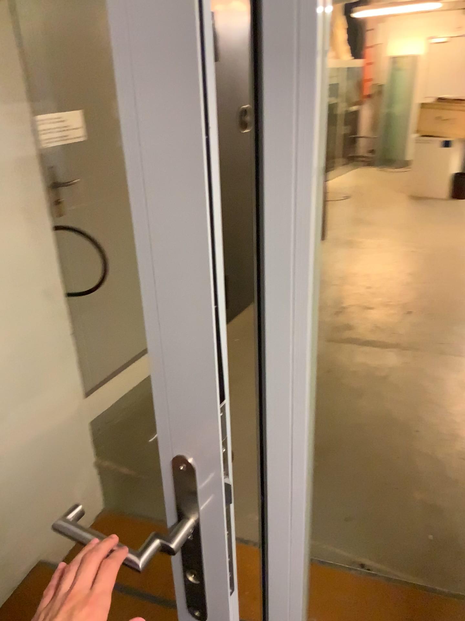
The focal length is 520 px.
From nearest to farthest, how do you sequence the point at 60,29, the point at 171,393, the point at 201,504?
1. the point at 171,393
2. the point at 201,504
3. the point at 60,29

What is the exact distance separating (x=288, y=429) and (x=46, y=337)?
1323 millimetres

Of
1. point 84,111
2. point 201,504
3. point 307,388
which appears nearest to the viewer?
point 201,504

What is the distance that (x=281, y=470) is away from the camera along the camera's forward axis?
73 centimetres

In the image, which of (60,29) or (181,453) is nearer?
(181,453)

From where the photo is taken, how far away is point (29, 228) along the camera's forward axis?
167 centimetres

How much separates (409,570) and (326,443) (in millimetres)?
737

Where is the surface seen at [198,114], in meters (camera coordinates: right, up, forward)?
(-0.03, 0.16, 0.44)

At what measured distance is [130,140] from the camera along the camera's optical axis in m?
0.48

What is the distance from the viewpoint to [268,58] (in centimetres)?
52

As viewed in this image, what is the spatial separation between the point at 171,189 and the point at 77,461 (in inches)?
72.7

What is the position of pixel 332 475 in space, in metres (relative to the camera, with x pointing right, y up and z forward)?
(0.50, -0.85, 2.57)

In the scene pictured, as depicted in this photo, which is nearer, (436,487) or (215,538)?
(215,538)

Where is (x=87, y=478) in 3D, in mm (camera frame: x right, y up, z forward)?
(-602, -725, 2150)

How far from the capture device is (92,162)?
8.24ft

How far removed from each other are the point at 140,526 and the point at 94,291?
1.18 metres

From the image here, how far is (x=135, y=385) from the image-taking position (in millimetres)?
3080

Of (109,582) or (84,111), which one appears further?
(84,111)

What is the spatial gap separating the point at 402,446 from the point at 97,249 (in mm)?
1872

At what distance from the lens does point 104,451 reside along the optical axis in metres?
2.85

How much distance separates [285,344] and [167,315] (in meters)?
0.17

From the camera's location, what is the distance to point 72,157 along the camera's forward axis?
2459 mm

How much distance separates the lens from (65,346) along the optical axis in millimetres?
1912
